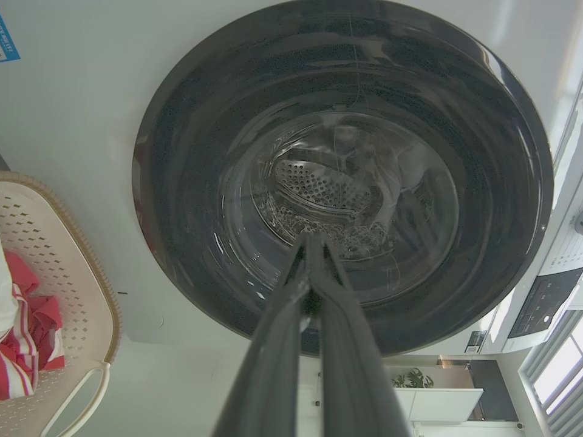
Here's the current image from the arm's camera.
The spot at pixel (258, 295) or the spot at pixel (118, 299), farther from camera?
=> the spot at pixel (118, 299)
So how far away from us is the spot at pixel (189, 104) in this picture?
=> 0.312 m
Estimate the camera's range to the spot at pixel (334, 124).
=> 0.339 m
Guess how far the spot at pixel (173, 53) is from the lens.
=> 0.308 m
Tell me the distance from the camera to the spot at pixel (578, 224).
=> 0.351 m
